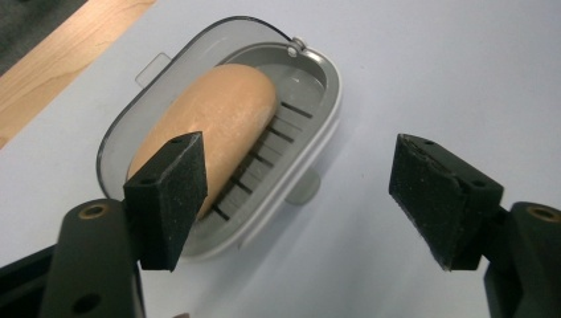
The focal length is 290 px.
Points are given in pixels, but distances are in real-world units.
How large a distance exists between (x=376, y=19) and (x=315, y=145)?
0.414ft

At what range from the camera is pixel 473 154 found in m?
0.191

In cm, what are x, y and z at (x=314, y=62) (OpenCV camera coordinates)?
(2.1, -5.6, 16.8)

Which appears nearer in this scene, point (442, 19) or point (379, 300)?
point (379, 300)

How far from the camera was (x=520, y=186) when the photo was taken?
187mm

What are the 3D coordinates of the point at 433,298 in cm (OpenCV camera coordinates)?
(9.3, 8.5, 17.2)

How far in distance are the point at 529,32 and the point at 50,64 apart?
37.2 centimetres

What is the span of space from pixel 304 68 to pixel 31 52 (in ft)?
0.751

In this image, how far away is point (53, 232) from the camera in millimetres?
178

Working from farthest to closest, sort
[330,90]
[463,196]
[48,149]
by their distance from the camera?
1. [48,149]
2. [330,90]
3. [463,196]

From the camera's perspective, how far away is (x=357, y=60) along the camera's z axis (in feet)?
0.673

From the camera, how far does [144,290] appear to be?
0.170 metres

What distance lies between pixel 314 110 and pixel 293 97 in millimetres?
16

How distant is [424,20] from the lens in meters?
0.213

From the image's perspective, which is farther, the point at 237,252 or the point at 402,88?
the point at 402,88

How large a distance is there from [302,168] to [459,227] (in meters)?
0.088

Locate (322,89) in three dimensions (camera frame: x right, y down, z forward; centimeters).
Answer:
(2.5, -4.0, 16.7)

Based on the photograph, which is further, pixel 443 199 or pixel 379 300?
pixel 379 300

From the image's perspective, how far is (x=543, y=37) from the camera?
8.32 inches

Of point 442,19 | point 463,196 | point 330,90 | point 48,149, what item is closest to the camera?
point 463,196

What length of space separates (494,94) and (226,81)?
0.610 feet

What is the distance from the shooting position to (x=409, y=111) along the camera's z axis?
0.197 metres

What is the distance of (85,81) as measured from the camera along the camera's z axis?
203mm
